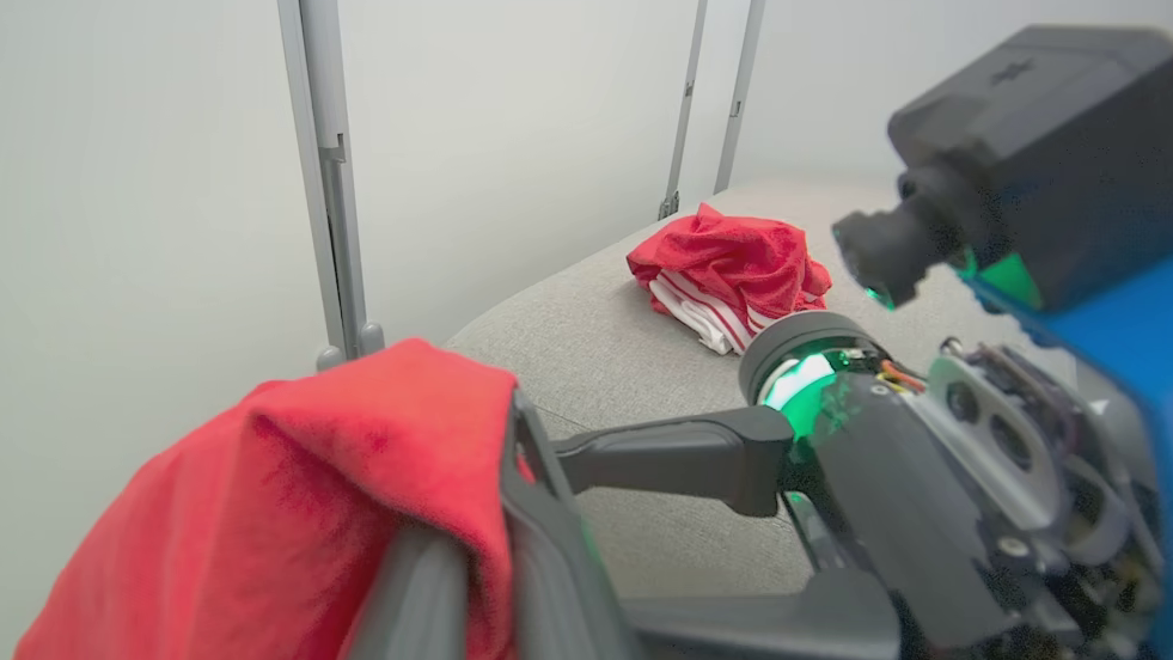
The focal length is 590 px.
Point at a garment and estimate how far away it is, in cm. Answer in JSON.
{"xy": [725, 268], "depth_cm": 49.8}
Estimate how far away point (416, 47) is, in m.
0.74
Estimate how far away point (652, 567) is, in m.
0.45
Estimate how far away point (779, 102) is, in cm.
131.9
